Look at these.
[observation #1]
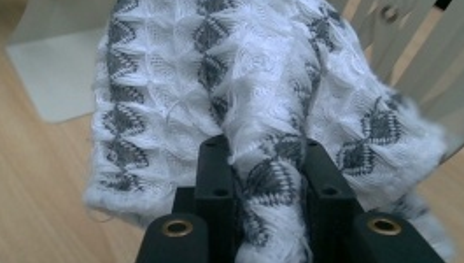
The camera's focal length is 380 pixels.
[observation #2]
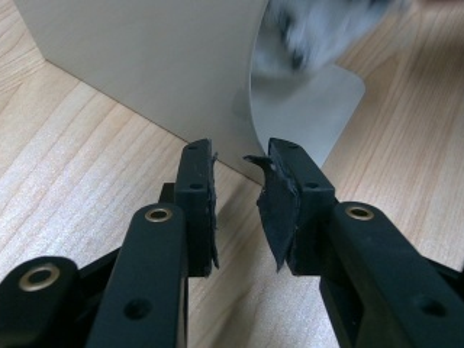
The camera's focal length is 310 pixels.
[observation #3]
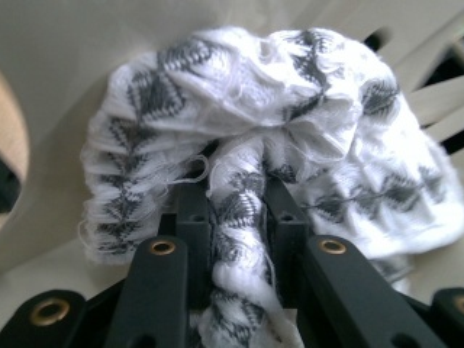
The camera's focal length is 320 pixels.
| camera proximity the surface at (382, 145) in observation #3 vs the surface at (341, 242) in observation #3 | the surface at (341, 242) in observation #3 |
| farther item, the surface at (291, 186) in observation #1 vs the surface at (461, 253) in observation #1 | the surface at (461, 253) in observation #1 |
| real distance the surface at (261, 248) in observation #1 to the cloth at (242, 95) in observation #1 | 1.4 in |
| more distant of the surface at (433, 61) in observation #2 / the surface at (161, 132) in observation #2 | the surface at (433, 61) in observation #2 |
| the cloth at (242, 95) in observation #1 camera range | 3.7 in |
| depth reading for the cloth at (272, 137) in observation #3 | 3.6 in |
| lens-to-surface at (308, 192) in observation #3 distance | 4.0 in |
